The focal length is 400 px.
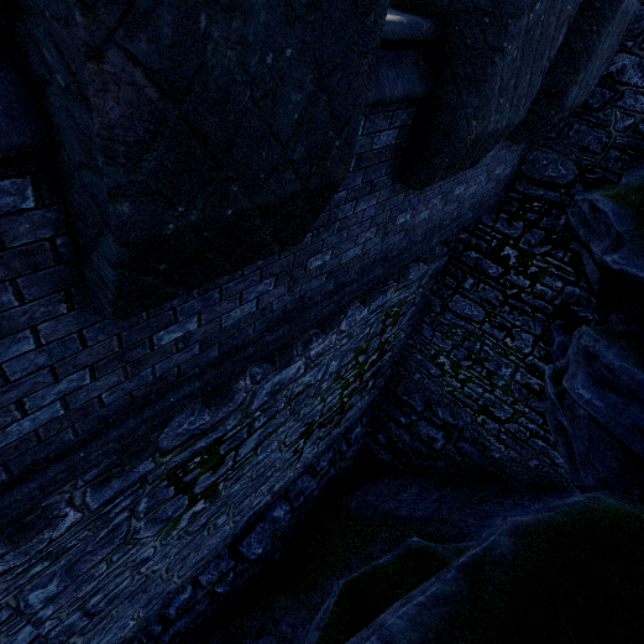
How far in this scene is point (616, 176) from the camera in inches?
263

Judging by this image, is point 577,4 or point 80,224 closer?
point 80,224

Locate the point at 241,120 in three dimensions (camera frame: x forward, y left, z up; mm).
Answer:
(1462, 309, 778)

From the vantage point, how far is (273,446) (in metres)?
7.70

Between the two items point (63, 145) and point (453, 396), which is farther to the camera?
point (453, 396)

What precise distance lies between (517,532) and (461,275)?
636 centimetres

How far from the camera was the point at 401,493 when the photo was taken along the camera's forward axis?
11929 millimetres

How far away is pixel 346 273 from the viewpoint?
170 inches

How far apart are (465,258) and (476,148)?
5532 mm

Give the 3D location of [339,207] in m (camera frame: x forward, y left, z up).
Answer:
(3.39, -0.15, 1.01)

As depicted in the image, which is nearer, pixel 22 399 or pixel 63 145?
pixel 63 145

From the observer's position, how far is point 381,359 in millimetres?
10256

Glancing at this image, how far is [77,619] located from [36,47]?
699cm

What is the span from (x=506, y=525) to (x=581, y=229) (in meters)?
4.36

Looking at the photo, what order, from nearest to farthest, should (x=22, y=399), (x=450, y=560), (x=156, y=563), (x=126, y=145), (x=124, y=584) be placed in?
1. (x=126, y=145)
2. (x=22, y=399)
3. (x=124, y=584)
4. (x=156, y=563)
5. (x=450, y=560)

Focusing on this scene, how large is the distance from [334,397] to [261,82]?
26.1 feet

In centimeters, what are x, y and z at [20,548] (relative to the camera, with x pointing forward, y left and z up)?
(368, 277, -206)

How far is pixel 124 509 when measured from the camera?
473 centimetres

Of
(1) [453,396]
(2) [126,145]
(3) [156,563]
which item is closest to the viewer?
(2) [126,145]

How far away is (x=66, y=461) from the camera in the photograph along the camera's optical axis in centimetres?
261

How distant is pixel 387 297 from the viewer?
7.63m

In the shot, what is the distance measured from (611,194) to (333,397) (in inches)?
240

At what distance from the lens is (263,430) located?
676 centimetres
